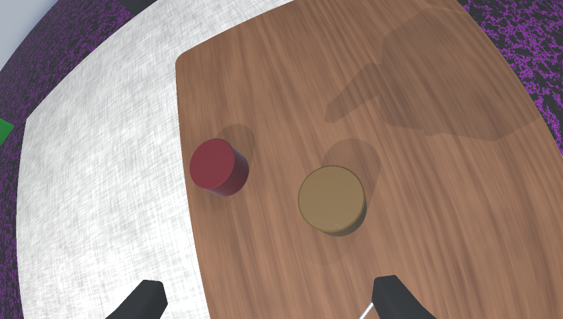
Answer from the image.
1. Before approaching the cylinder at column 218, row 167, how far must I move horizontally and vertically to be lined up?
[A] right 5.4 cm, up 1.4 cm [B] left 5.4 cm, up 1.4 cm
[B] left 5.4 cm, up 1.4 cm
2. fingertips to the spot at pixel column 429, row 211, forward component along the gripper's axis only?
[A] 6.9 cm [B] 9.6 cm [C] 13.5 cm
[C] 13.5 cm
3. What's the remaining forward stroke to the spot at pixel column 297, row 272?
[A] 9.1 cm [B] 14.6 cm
[B] 14.6 cm
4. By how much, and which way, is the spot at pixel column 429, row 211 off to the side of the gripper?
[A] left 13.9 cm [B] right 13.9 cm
[B] right 13.9 cm
